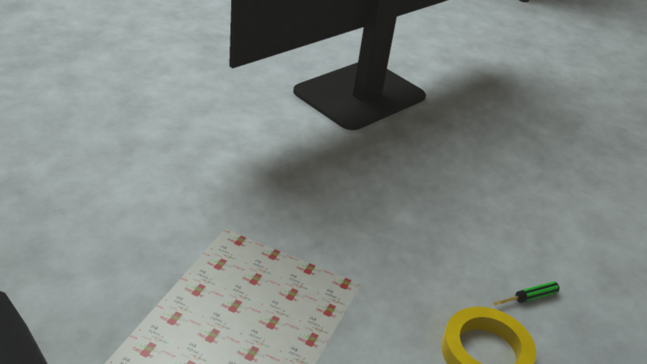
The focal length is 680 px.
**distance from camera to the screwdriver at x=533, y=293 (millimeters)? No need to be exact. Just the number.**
913

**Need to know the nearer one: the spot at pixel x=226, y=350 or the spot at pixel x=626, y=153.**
spot at pixel x=226, y=350

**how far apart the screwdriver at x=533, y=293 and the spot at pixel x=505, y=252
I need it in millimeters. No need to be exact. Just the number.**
95

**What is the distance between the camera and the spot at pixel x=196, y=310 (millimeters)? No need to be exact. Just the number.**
844

